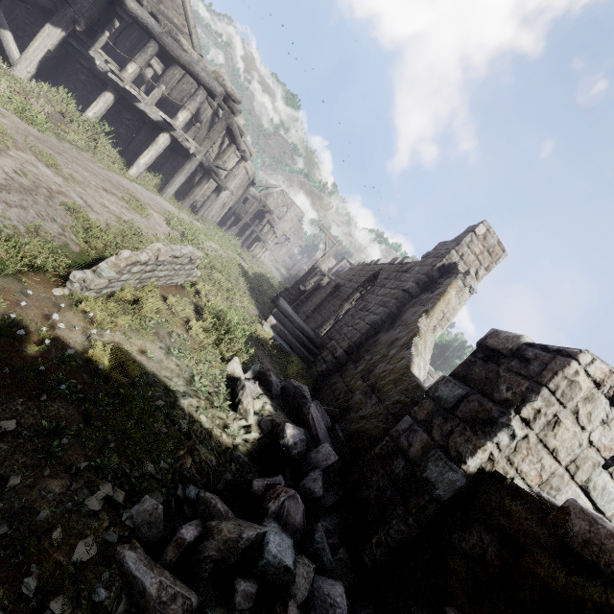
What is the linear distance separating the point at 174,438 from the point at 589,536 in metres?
4.00

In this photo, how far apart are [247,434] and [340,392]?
3712mm

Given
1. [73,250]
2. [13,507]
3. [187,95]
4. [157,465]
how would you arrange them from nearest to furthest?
[13,507]
[157,465]
[73,250]
[187,95]

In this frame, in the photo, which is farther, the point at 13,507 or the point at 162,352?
the point at 162,352

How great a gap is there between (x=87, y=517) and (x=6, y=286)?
2583mm

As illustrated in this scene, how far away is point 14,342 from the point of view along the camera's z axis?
2867 millimetres

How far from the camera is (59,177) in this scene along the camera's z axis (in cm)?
589

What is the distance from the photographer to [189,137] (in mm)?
12594

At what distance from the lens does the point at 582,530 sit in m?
2.59

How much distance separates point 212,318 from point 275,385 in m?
2.06

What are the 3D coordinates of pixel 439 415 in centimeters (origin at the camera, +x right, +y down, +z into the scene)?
(183, 150, 424)

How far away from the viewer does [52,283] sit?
12.2ft

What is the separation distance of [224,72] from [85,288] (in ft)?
83.2

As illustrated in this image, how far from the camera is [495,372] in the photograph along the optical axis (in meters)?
4.07

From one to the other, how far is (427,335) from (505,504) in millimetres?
4630

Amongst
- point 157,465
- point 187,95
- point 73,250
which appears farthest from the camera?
point 187,95

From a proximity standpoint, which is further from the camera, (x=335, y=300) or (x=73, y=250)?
(x=335, y=300)

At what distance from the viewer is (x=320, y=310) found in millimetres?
16969

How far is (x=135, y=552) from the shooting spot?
235 cm

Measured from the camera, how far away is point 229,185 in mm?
25266

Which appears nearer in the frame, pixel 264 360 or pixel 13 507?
pixel 13 507

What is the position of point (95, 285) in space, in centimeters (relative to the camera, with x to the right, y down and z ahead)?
(-271, -28, 393)

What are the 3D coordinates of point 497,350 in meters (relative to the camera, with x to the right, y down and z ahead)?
(2.65, 0.61, 4.27)
